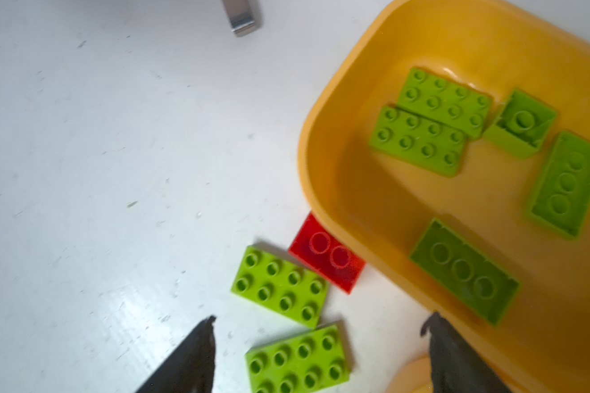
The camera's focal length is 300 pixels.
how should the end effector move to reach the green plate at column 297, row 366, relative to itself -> 1.7 centimeters to the left, then 11.1 centimeters down, then 5.7 centimeters forward.
